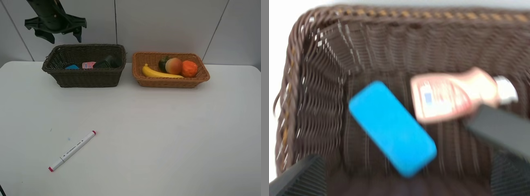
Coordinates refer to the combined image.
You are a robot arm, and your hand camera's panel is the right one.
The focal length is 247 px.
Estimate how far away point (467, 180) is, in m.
0.281
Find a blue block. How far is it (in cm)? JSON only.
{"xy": [391, 128], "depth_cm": 27.1}
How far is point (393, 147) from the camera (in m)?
0.270
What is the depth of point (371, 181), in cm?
27.3
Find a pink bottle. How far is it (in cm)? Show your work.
Pixel: (452, 96)
Edges: (412, 101), (512, 85)
Apparent size = √((512 - 412)² + (101 - 85)²) = 101 px
Real size ≈ 11.4 cm
Depth = focal length · real size / apparent size = 247 · 11.4 / 101 = 27.9 cm
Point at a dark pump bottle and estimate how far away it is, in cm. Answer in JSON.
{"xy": [501, 127], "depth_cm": 23.0}
